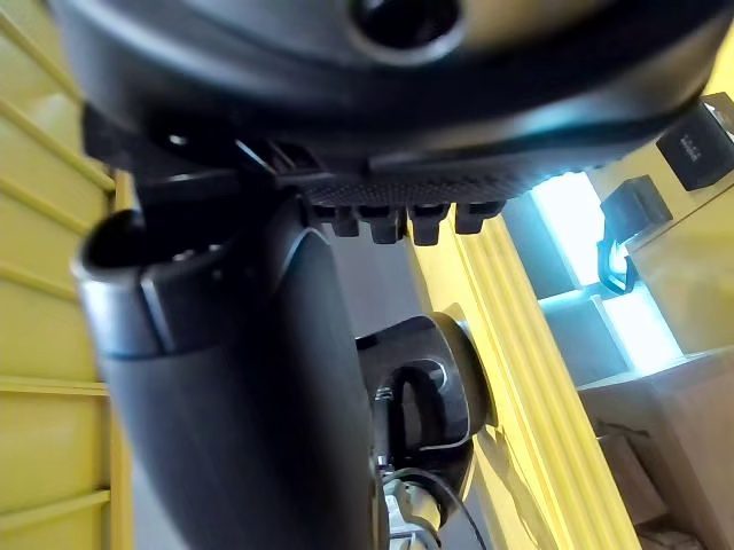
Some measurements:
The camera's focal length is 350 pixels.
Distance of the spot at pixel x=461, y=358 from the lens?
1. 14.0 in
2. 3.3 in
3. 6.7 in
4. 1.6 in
1
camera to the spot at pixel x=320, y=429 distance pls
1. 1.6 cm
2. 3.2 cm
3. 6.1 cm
3
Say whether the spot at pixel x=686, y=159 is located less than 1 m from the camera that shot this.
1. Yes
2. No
1
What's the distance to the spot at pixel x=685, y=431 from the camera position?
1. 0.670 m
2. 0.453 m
2
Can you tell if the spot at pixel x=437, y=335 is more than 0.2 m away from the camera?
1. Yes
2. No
1
